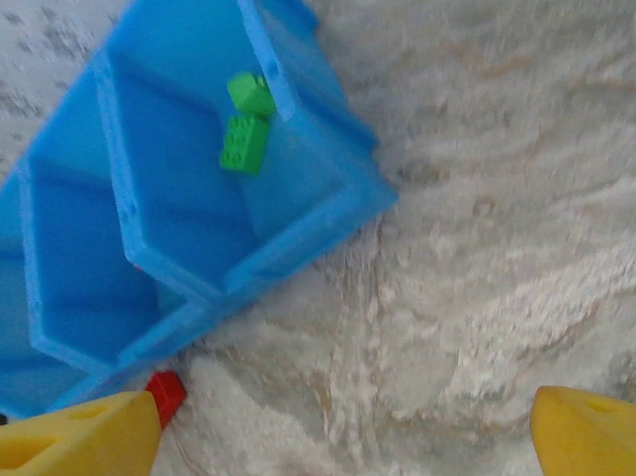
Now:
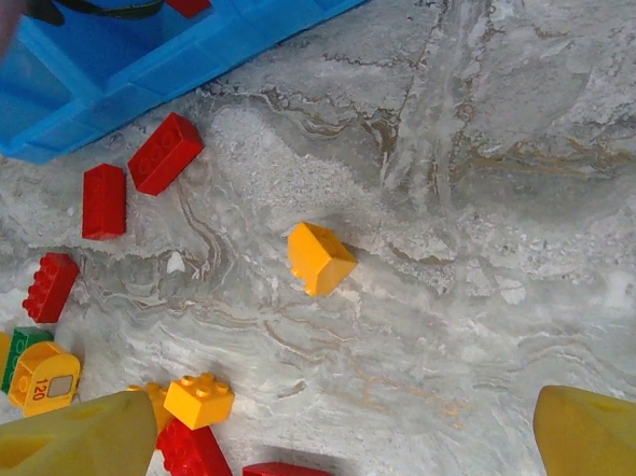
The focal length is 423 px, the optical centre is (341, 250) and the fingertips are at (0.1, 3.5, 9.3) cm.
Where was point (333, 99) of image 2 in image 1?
[278, 359]
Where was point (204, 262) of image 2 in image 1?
out of view
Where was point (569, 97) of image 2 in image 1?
[448, 372]
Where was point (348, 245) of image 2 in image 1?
out of view
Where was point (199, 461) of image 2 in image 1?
out of view
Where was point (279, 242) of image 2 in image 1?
out of view
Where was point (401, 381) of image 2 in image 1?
out of view
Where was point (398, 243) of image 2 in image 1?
out of view
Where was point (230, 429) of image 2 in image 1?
out of view
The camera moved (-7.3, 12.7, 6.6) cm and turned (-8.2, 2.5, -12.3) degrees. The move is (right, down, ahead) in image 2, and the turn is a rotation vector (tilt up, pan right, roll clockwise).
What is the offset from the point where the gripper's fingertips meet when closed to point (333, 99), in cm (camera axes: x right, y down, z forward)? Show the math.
Match in image 1: (278, 359)
Lens distortion: small
Corrected for the turn = (278, 359) rotated by (8.2, -2.5, 12.3) degrees = (246, 280)
Shift in y = 280 - 99 = 181 px
Pixels from centre = 280 - 250 = 30 px
Depth = (focal length * move down - pixels from centre * move ahead) / shift = (423 * 12.7 - 30 * 6.6) / 181 = (5372.1 - 198) / 181 = 5174.1 / 181 = 28.6 cm
Right of the camera = (x - centre x) * depth / focal length = (333 - 341) * 28.6 / 423 = -0.5 cm
Down from the camera = (y - centre y) * depth / focal length = (99 - 250) * 28.6 / 423 = -10.2 cm
From the fingertips = (right, down, depth) - fingertips = (-0.5, -10.2, 28.6) - (0.1, 3.5, 9.3) = (-0.6, -13.7, 19.3) cm
Between the fingers? no
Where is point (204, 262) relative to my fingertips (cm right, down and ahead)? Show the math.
Match in image 1: out of view, so can't triangulate
Depth ≈ 32.6 cm
Right of the camera = (x - centre x) * depth / focal length = (204 - 341) * 32.6 / 423 = -10.6 cm
Down from the camera = (y - centre y) * depth / focal length = (262 - 250) * 32.6 / 423 = 0.9 cm
From the fingertips = (right, down, depth) - fingertips = (-10.6, 0.9, 32.6) - (0.1, 3.5, 9.3) = (-10.7, -2.6, 23.3) cm
Between the fingers? no
